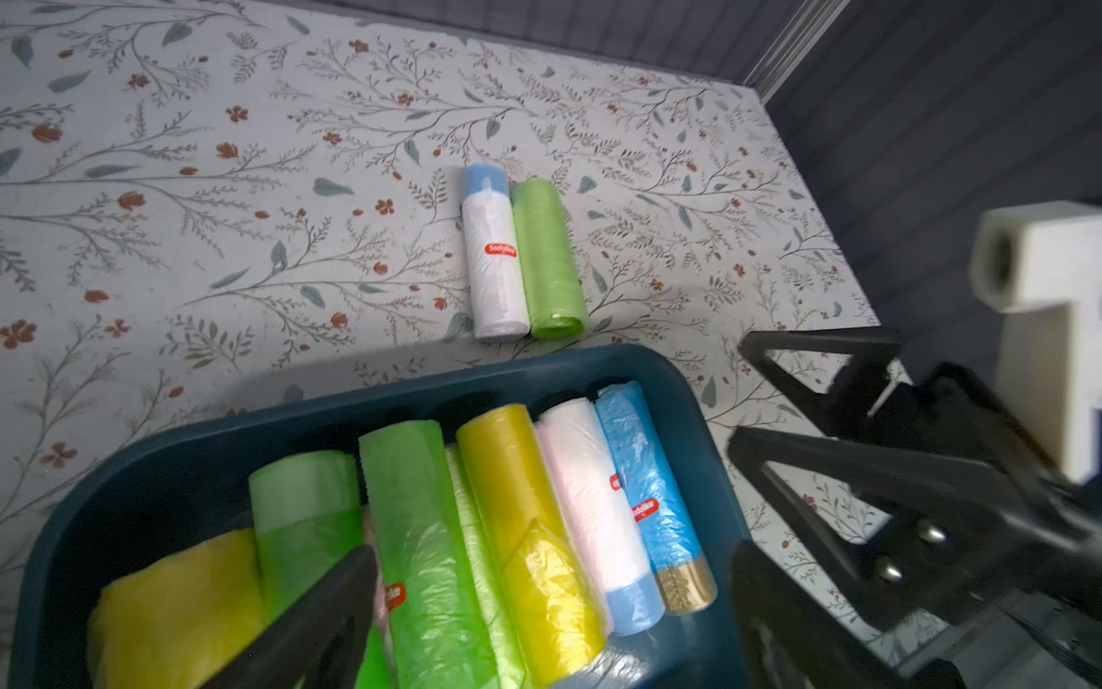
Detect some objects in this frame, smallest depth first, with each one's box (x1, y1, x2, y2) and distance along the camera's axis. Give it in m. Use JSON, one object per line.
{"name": "yellow plastic bag roll", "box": [88, 529, 266, 689], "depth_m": 0.148}
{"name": "green plastic bag roll", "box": [359, 421, 498, 689], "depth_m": 0.173}
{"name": "green plastic bag roll", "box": [249, 451, 393, 689], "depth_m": 0.179}
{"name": "yellow plastic bag roll", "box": [457, 405, 606, 686], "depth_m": 0.191}
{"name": "dark blue plastic bin", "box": [10, 345, 750, 689], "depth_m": 0.200}
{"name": "green plastic bag roll", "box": [445, 444, 530, 689], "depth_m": 0.202}
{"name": "white plastic bag roll", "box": [537, 398, 665, 636], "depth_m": 0.258}
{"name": "blue plastic bag roll", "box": [595, 381, 717, 614], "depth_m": 0.261}
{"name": "white plastic bag roll", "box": [461, 164, 530, 342], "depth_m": 0.296}
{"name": "green plastic bag roll", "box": [512, 179, 589, 339], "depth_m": 0.309}

